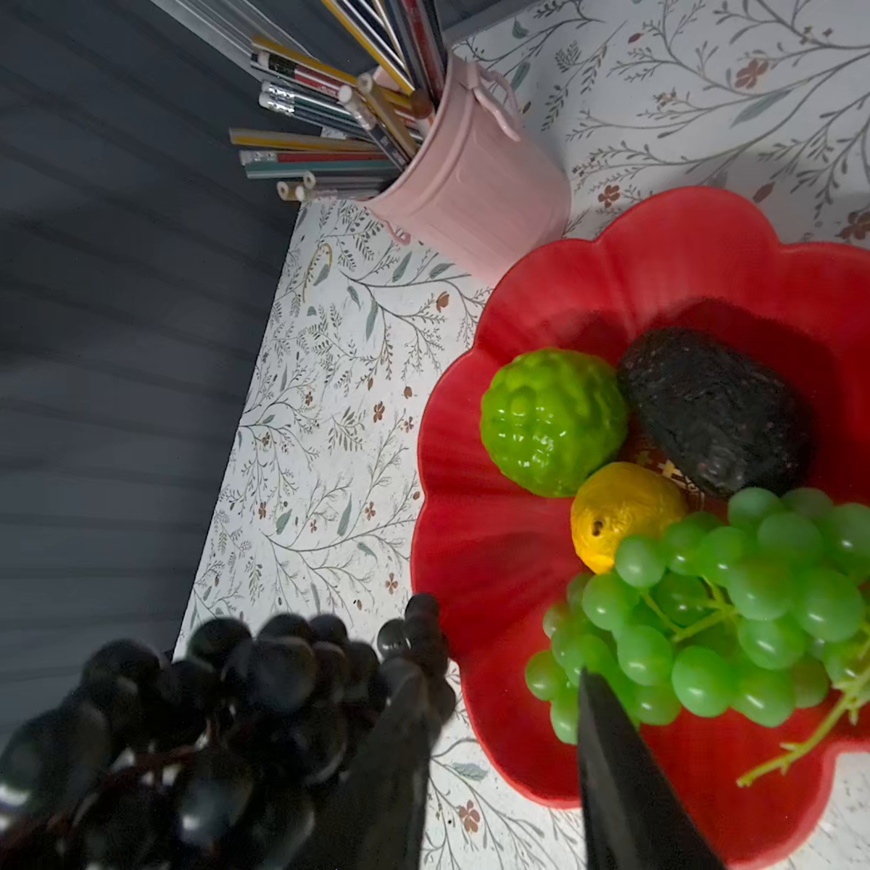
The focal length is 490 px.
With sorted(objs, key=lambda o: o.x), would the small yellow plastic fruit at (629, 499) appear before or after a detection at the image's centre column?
After.
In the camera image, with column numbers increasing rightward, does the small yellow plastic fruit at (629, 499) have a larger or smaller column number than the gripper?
Larger.
